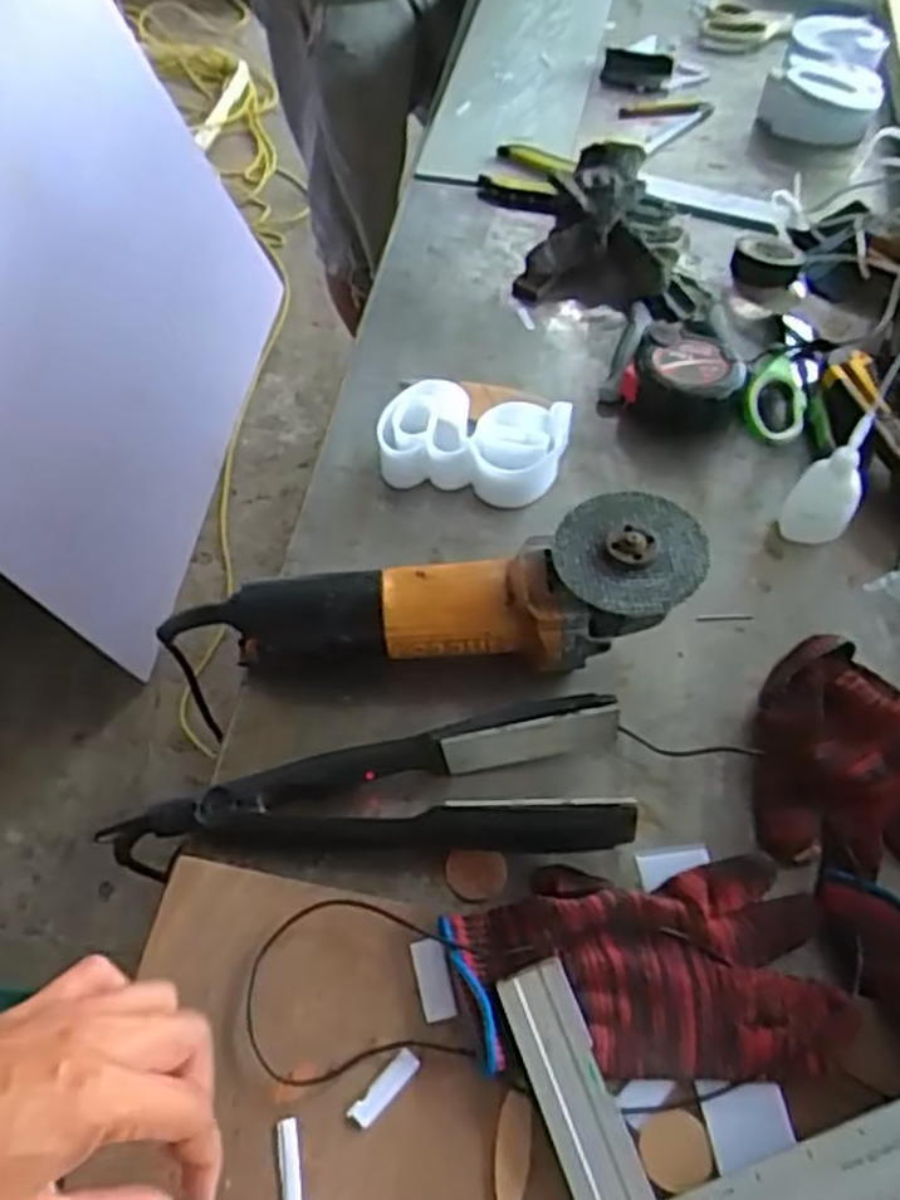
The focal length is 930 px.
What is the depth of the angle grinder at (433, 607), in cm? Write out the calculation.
Edge pixels: (165, 646), (688, 512)
Actual size ≈ 33.5 cm
Size in the image = √((688 − 165)² + (646 − 512)²) = 540 px
Distance from the camera = focal length × actual size ÷ size in the image = 930 × 33.5 ÷ 540 = 57.7 cm
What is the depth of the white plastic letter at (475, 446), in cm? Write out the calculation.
Edge pixels: (375, 429), (561, 461)
Actual size ≈ 13.6 cm
Size in the image = √((561 − 375)² + (461 − 429)²) = 189 px
Distance from the camera = focal length × actual size ÷ size in the image = 930 × 13.6 ÷ 189 = 66.9 cm
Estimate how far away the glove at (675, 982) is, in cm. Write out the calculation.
Edge pixels: (476, 1016), (850, 995)
Actual size ≈ 19.0 cm
Size in the image = √((850 − 476)² + (1016 − 995)²) = 375 px
Distance from the camera = focal length × actual size ÷ size in the image = 930 × 19.0 ÷ 375 = 47.1 cm
